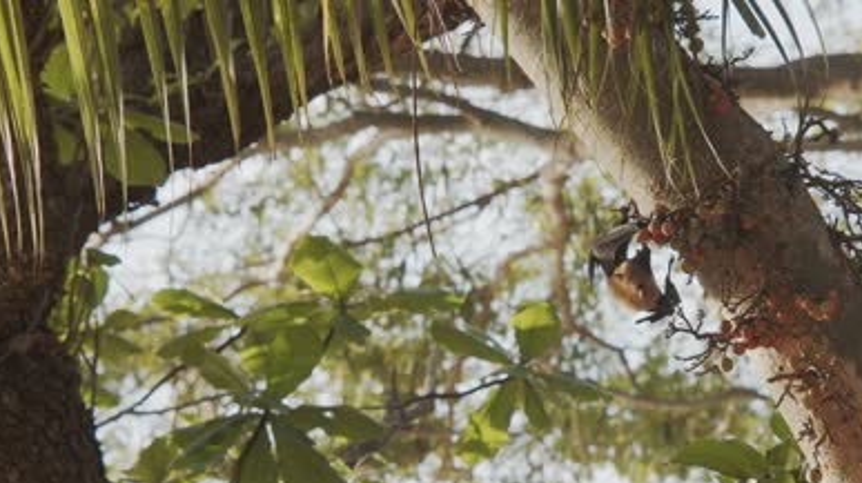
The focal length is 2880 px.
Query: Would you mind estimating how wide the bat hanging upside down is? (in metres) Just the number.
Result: 0.11
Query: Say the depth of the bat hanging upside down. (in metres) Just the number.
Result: 4.86
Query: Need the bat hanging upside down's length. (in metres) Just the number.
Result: 0.17
